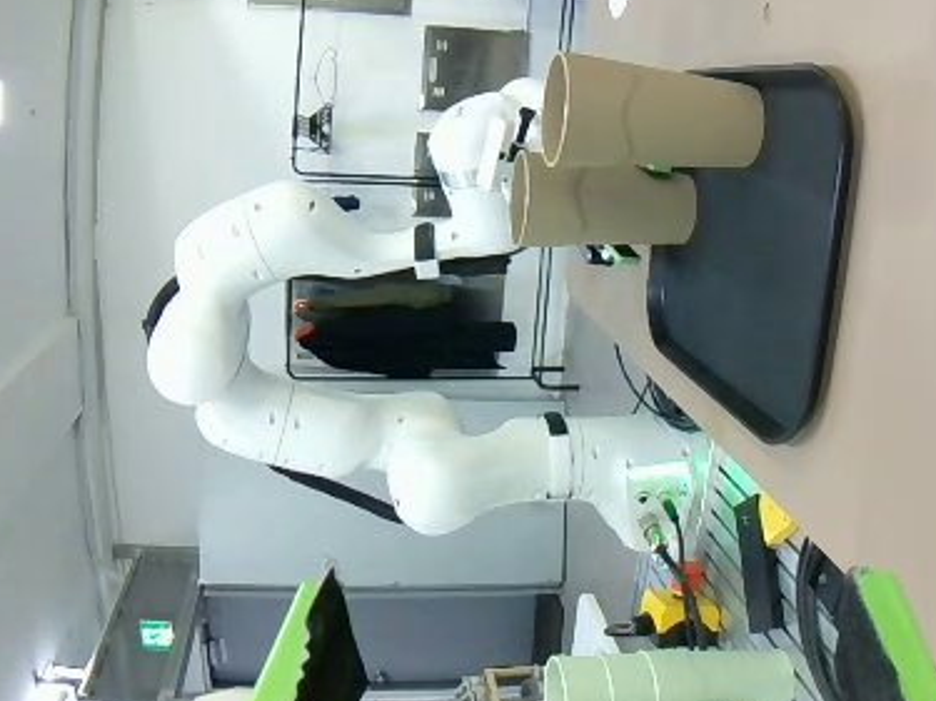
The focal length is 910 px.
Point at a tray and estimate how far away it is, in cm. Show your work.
Pixel: (742, 300)
Opposite edges: (726, 408), (775, 68)
Span in the image = √((775 - 726)² + (408 - 68)²) = 344 px
True span ≈ 26.4 cm
Depth = focal length × true span / span in the image = 910 × 26.4 / 344 = 69.8 cm
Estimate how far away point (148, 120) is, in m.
3.91
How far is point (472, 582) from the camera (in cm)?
471.6
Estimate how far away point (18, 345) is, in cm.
321.6
